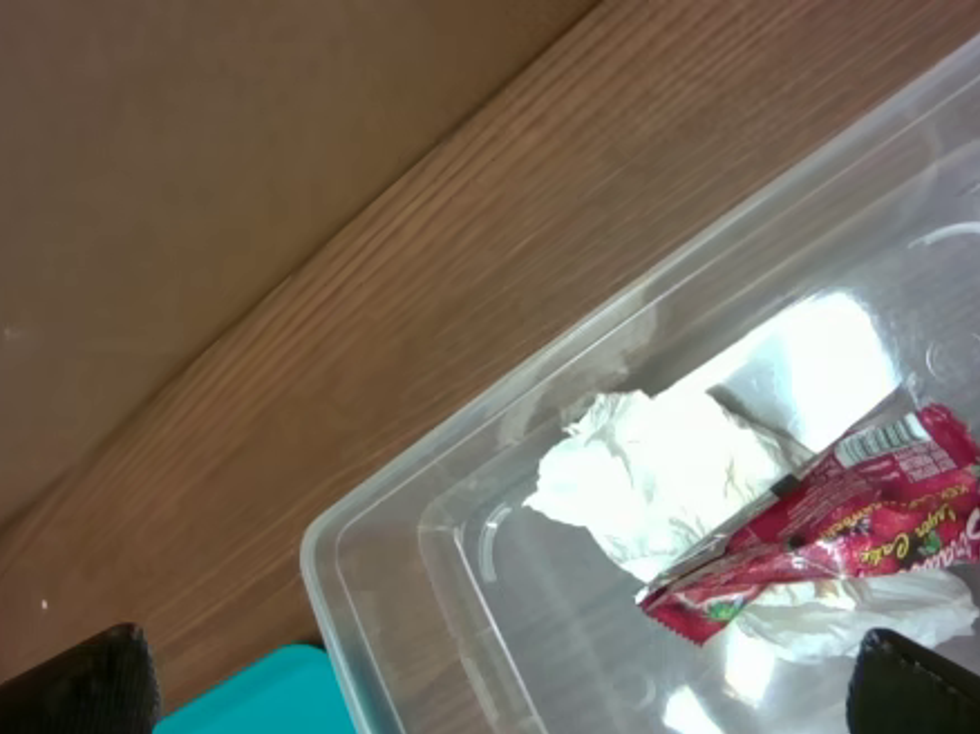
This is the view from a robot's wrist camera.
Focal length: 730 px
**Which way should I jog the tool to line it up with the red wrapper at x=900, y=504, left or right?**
Hmm, right.

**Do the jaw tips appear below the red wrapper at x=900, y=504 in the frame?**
Yes.

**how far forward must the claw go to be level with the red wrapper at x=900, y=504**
Around 140 millimeters to go.

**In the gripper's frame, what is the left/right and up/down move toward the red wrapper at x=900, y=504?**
It's 137 millimeters to the right and 64 millimeters down in the gripper's frame.

